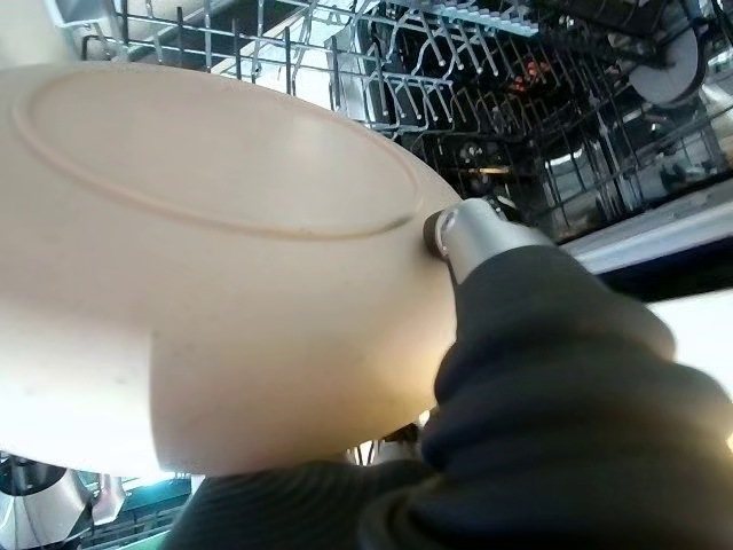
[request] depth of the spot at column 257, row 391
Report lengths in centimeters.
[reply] 7.3 cm
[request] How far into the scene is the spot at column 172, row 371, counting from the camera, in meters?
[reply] 0.069 m
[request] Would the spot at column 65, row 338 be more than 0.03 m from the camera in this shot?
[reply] Yes
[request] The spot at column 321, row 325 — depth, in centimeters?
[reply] 8.0 cm
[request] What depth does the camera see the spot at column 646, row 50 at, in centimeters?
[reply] 32.6 cm
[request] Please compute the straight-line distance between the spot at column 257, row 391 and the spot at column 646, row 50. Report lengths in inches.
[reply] 17.8 in
